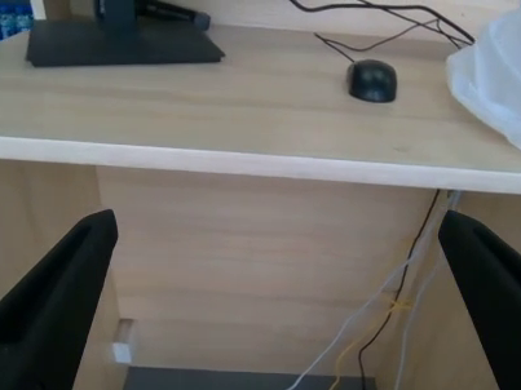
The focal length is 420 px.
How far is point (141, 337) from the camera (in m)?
1.159
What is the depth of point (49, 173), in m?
0.637
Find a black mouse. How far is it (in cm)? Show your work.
Location: (372, 76)
Endpoints: (347, 80), (396, 80)
Size in the image = 396 - 347 = 49 px
Physical size: about 5.1 cm
Distance = focal length * physical size / size in the image = 420 * 5.1 / 49 = 43.7 cm
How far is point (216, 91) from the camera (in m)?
0.442
